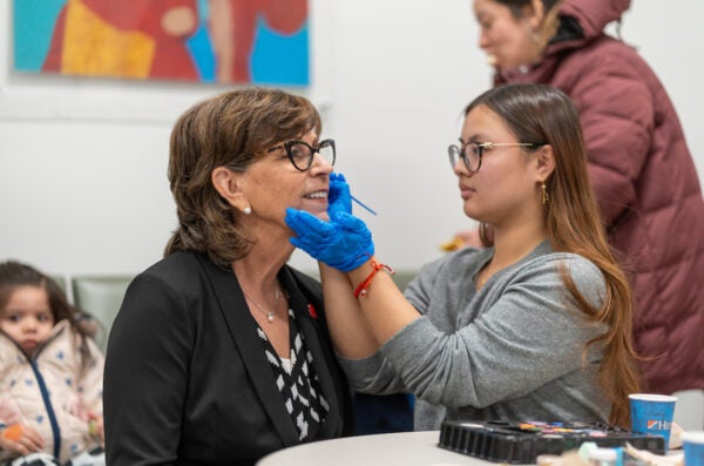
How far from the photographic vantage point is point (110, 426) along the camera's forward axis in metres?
1.63

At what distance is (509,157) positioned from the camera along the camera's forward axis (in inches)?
78.0

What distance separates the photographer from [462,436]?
1.48m

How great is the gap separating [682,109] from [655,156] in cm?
131

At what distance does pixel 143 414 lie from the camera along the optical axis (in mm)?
1609

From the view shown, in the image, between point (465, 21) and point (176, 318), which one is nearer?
point (176, 318)

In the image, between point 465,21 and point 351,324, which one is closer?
point 351,324

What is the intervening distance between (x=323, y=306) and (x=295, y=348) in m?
0.18

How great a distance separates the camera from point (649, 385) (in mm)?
2414

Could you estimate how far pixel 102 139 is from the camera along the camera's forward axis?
3133 millimetres

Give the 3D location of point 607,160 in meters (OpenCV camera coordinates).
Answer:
(0.64, -0.18, 2.39)

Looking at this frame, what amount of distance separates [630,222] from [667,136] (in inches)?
10.4

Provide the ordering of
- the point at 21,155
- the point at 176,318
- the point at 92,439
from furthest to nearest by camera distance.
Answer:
the point at 21,155
the point at 92,439
the point at 176,318

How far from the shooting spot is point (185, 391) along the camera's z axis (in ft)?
5.48

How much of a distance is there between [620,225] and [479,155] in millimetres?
639

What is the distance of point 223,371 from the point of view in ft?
5.51

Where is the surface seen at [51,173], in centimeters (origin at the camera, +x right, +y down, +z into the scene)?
(-98, -19, 308)

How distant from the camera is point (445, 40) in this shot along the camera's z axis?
140 inches

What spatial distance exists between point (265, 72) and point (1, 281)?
1.17 metres

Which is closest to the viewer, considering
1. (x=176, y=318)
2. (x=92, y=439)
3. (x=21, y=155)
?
(x=176, y=318)

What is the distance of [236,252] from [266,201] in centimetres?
12

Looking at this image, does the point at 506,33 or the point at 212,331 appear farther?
the point at 506,33

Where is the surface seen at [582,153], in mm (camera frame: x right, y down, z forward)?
(488, -169, 2012)
